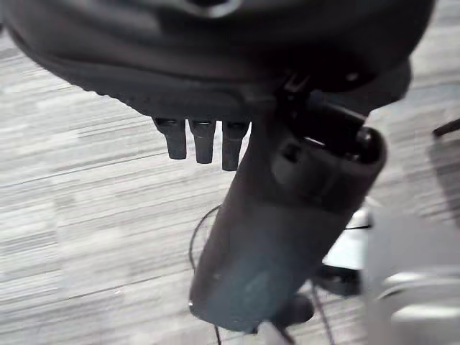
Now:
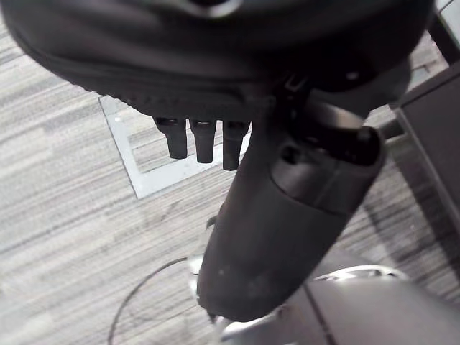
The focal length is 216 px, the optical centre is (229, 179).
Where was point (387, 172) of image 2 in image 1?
hidden
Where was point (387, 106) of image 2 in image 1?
hidden
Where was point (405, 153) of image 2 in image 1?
hidden
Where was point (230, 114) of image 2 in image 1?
on the gripper
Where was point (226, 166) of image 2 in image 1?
on the gripper
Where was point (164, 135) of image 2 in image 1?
moved
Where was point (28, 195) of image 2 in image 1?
out of view
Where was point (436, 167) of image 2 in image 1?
hidden
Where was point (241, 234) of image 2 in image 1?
on the gripper
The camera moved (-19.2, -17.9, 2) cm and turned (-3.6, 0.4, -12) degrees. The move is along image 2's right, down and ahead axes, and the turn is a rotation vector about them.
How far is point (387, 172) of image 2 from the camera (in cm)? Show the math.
In image 1: hidden, so can't triangulate
Estimated depth ≈ 62.1 cm
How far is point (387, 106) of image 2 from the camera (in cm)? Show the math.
In image 1: hidden, so can't triangulate
Estimated depth ≈ 64.5 cm
